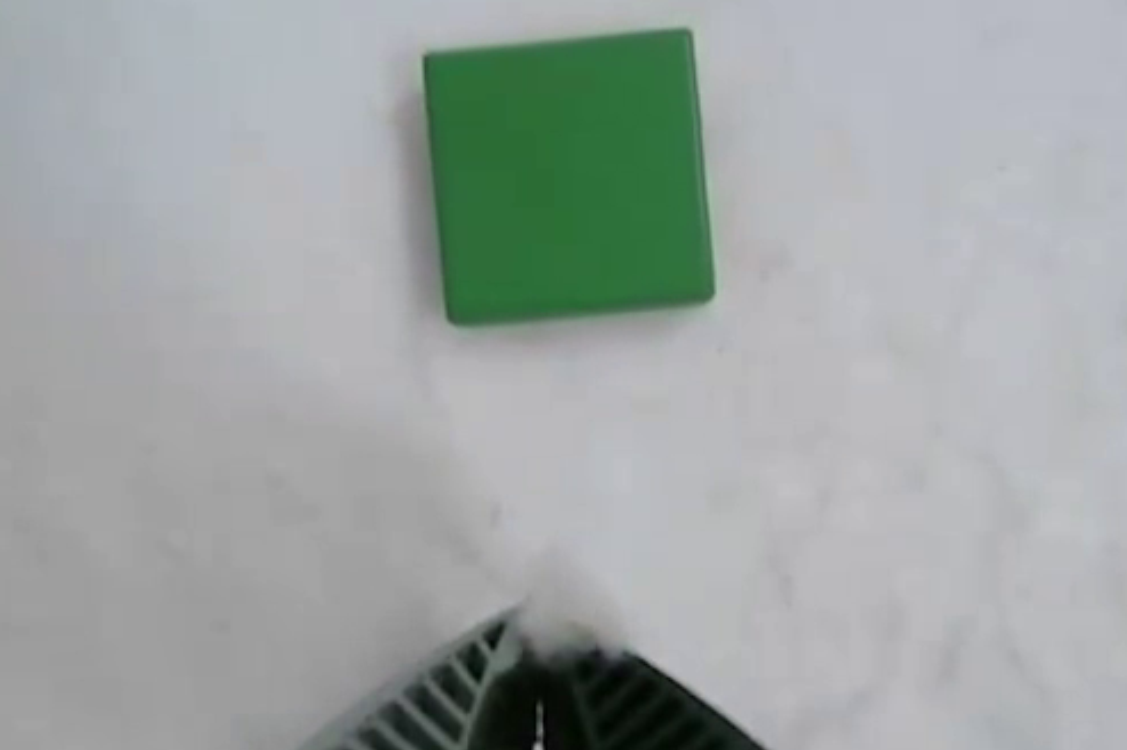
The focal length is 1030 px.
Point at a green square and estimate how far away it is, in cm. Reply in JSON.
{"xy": [566, 178], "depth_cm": 13.2}
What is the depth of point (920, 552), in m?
0.14
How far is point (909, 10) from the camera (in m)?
0.14
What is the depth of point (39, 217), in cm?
14.6
